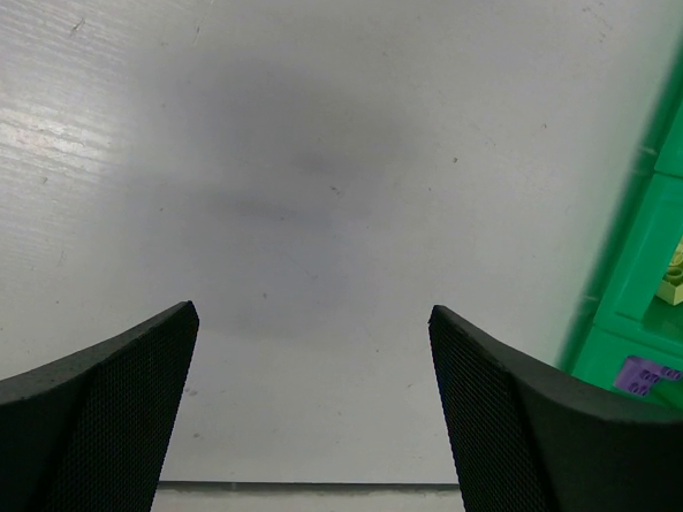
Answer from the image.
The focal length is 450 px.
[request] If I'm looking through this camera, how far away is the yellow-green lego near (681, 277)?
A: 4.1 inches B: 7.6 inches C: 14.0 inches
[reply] C: 14.0 inches
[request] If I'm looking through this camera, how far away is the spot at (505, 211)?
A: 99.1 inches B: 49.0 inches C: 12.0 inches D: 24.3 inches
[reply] C: 12.0 inches
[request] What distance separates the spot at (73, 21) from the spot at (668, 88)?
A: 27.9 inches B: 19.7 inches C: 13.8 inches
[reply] C: 13.8 inches
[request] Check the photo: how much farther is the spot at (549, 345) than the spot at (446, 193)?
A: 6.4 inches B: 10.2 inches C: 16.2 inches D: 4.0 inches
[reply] D: 4.0 inches
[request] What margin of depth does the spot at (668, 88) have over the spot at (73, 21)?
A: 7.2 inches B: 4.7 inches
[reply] B: 4.7 inches
